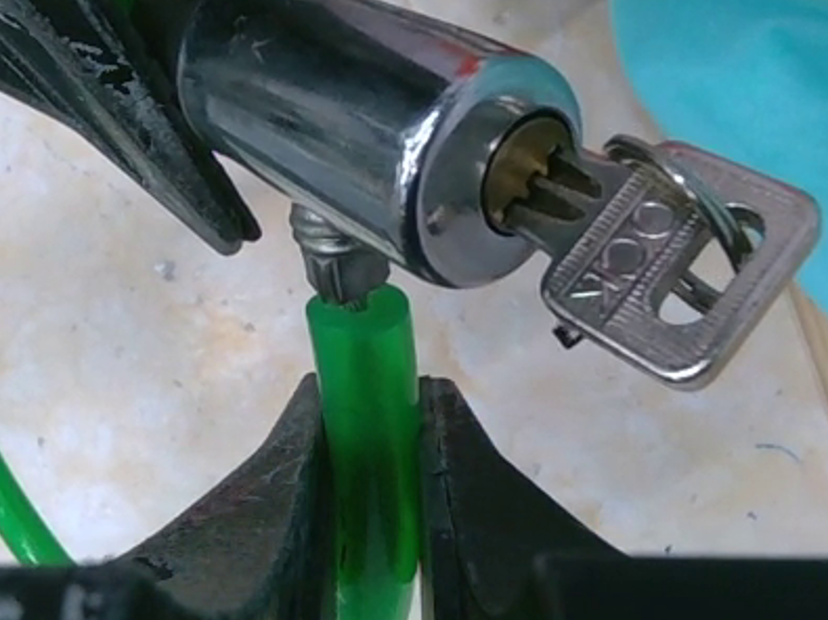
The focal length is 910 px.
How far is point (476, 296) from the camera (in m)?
0.370
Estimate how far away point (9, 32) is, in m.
0.102
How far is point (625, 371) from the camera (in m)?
0.363
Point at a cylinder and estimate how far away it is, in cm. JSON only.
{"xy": [344, 93], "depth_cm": 7.7}
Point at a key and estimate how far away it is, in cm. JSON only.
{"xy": [621, 210], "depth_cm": 7.0}
